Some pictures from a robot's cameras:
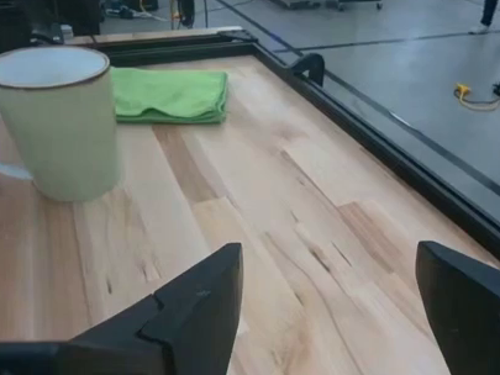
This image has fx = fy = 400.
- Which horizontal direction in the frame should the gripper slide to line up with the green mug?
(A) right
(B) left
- (B) left
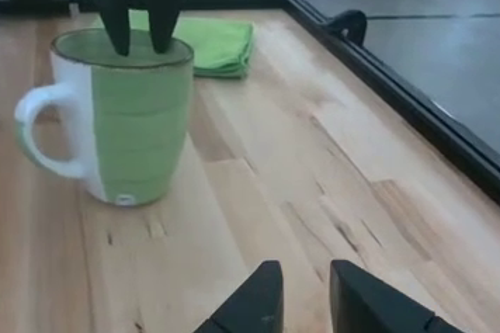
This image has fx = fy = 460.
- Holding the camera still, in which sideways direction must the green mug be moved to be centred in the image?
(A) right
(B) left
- (A) right
